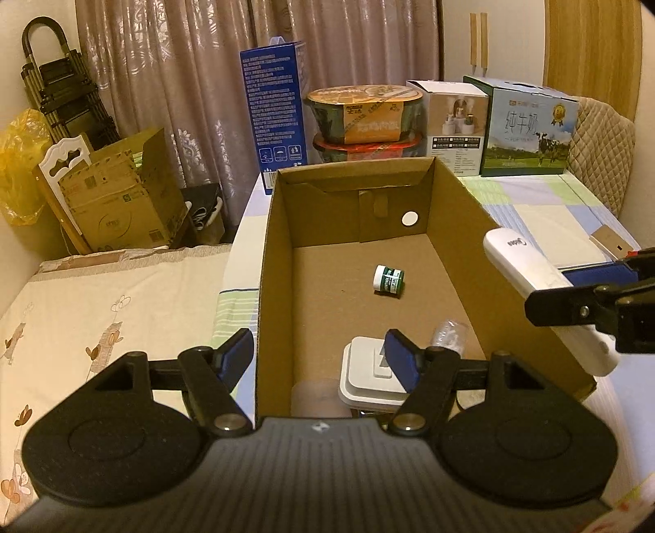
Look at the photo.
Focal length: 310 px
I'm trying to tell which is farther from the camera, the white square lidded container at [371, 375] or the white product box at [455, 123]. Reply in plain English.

For the white square lidded container at [371, 375] versus the white product box at [455, 123], the deeper object is the white product box.

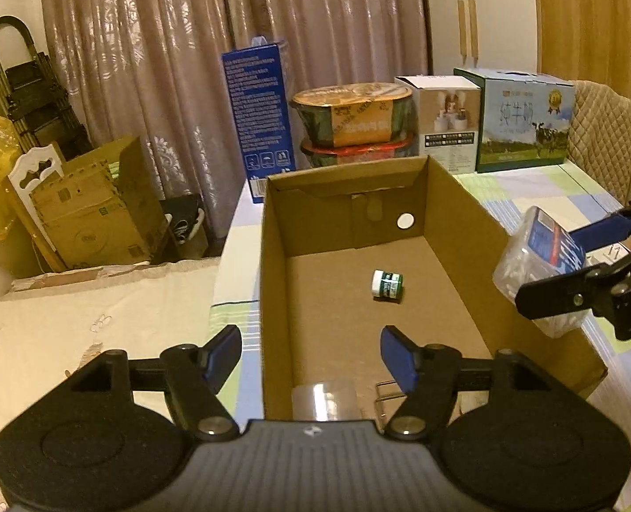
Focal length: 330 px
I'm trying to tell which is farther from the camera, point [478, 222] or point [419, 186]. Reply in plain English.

For point [478, 222] versus point [419, 186], the deeper object is point [419, 186].

